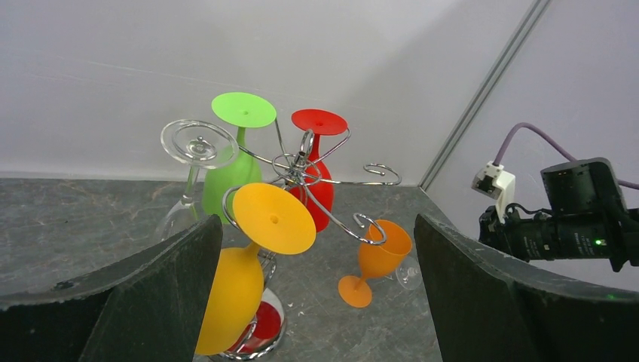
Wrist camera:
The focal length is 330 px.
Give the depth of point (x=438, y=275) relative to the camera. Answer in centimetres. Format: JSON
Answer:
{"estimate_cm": 11.9}
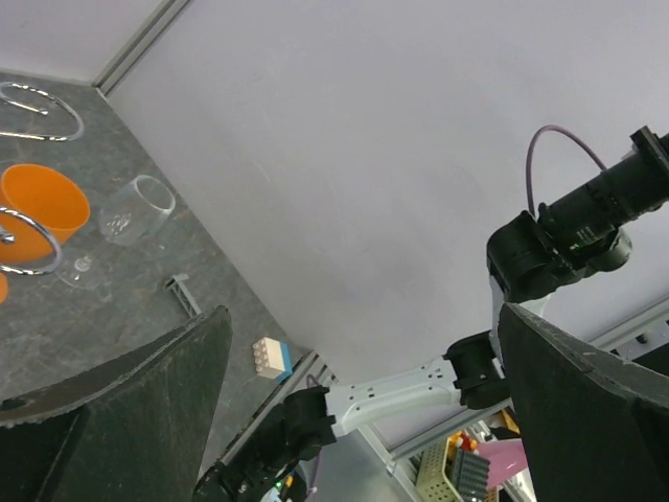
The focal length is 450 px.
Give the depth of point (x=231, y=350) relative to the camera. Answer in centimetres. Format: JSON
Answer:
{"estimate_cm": 81.0}
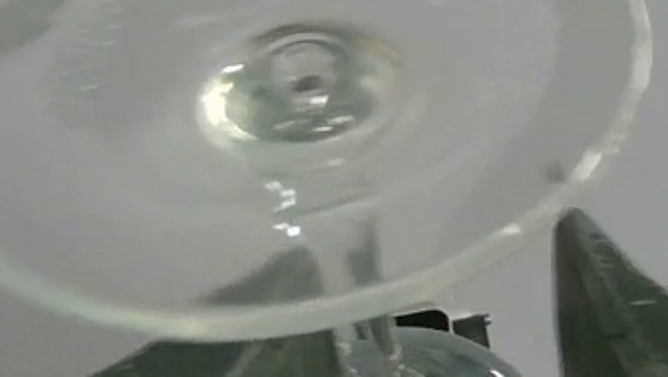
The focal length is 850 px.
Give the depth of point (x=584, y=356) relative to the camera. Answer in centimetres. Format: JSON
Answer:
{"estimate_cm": 10.1}
